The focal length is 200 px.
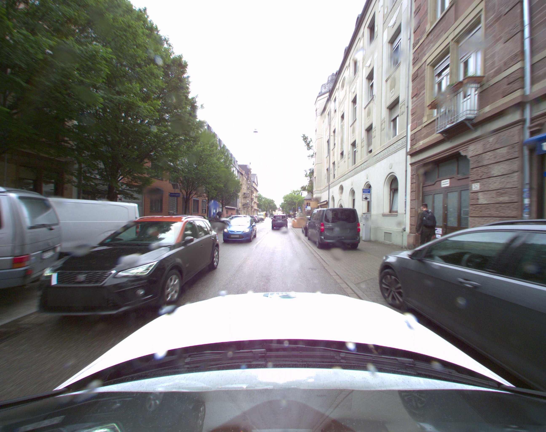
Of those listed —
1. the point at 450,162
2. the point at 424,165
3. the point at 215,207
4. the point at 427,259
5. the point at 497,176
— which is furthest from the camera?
the point at 215,207

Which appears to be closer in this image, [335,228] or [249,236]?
[335,228]

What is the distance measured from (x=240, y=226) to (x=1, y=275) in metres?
9.22

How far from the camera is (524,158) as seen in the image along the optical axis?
4.74m

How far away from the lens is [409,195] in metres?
8.93

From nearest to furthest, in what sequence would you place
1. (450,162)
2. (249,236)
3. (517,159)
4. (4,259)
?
(4,259) → (517,159) → (450,162) → (249,236)

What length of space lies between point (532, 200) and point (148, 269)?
8.03 m

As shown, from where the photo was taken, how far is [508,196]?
5020 mm

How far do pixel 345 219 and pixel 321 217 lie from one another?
1064mm

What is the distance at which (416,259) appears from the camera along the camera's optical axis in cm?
278

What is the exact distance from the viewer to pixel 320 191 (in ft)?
95.8

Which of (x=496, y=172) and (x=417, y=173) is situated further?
(x=417, y=173)

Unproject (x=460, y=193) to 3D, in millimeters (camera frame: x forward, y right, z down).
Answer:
(6684, 6006, -700)

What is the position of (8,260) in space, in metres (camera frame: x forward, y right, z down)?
(3.19, -4.19, 0.70)

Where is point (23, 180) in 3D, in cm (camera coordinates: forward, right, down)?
(1153, -1429, -193)

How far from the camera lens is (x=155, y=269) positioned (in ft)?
10.3

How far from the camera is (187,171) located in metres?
21.0

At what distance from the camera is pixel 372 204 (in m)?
12.8

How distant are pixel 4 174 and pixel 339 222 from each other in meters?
16.7

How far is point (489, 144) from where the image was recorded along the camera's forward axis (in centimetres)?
548

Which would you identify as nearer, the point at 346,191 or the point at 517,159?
the point at 517,159

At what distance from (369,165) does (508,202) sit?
8.86 meters

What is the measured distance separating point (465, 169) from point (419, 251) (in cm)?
580
